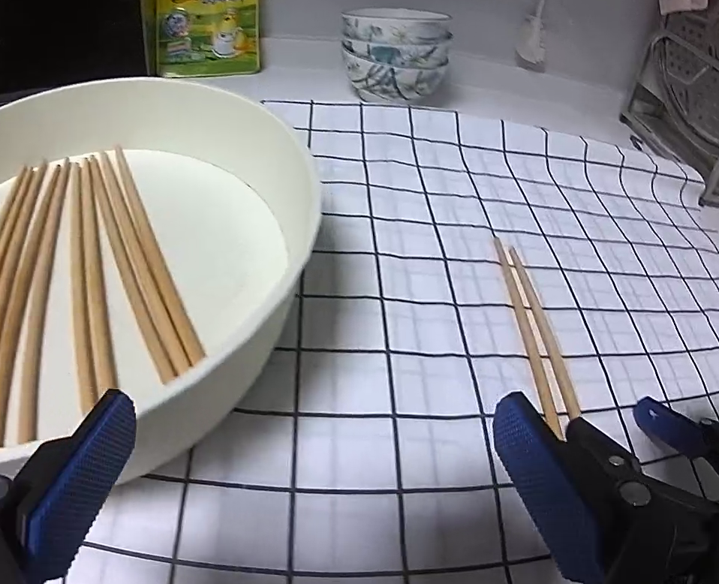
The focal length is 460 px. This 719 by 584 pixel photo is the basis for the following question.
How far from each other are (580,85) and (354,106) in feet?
1.247

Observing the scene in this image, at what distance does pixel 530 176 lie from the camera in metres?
0.411

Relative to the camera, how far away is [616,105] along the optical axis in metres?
0.586

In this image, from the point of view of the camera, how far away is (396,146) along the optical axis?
399 millimetres

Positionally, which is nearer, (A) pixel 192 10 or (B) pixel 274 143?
(B) pixel 274 143

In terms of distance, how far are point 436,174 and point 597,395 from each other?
22.8 centimetres

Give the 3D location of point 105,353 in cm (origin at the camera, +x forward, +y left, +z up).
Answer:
(19.1, 11.8, -3.1)

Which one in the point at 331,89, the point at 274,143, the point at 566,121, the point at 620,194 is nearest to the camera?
the point at 274,143

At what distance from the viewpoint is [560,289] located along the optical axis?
0.306 meters

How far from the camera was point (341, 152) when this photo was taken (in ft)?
1.260

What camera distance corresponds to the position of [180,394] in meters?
0.129

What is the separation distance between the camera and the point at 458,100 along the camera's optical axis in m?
0.520

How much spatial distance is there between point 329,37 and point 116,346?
1.555 feet

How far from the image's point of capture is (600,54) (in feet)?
1.752

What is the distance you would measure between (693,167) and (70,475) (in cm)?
66.4

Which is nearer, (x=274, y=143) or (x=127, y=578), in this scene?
(x=127, y=578)

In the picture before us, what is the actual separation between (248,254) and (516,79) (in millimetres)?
492

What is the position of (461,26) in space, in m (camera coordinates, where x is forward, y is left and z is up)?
(0.510, -0.138, 0.336)

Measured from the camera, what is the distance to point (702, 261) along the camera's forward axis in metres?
0.360

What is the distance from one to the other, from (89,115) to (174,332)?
20.7cm

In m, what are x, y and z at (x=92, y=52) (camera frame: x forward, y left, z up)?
(0.416, 0.306, 0.278)

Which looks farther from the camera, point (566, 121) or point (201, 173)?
point (566, 121)

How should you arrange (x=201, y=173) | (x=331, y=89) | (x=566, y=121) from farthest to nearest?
(x=566, y=121)
(x=331, y=89)
(x=201, y=173)
